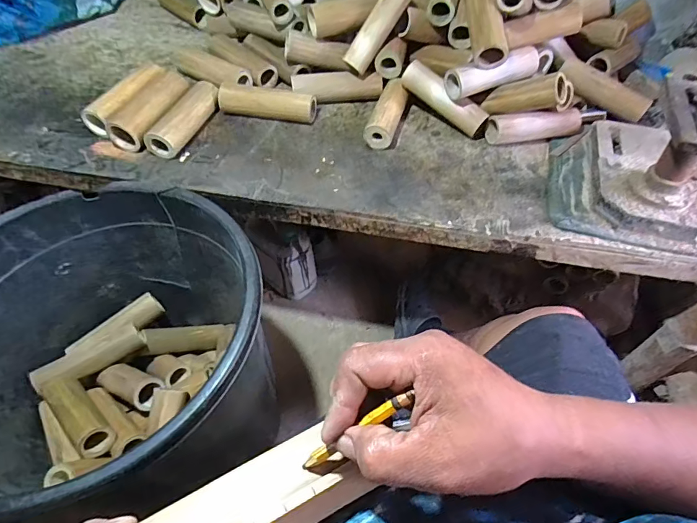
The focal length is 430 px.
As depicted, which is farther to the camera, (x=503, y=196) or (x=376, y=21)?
(x=376, y=21)

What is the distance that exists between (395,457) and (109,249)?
0.798 metres

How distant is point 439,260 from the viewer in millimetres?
1143

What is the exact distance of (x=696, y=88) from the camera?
0.488m

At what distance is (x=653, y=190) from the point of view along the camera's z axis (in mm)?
624

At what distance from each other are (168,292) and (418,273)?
0.626 meters

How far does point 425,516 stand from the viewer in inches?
9.69

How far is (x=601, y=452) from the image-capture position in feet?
0.723

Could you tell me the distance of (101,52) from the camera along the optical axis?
1.029 meters

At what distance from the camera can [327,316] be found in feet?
3.902

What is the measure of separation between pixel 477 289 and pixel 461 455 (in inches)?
37.78

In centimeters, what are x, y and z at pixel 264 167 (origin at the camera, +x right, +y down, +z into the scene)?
(-14.6, -16.7, 77.5)

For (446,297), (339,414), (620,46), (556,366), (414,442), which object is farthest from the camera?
(446,297)

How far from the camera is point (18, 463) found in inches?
28.69

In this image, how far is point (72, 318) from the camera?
86.8 cm

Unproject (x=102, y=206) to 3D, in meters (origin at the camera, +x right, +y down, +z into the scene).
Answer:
(-0.419, -0.095, 0.767)

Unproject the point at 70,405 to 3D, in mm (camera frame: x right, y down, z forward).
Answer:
(-447, 233, 728)

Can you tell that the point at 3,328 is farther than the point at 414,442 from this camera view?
Yes

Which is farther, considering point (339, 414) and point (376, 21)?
point (376, 21)

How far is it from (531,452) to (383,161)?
2.092 feet

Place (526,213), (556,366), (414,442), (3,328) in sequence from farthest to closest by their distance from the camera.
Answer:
(3,328) → (526,213) → (556,366) → (414,442)

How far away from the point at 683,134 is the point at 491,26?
398 mm

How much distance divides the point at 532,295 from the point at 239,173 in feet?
2.407
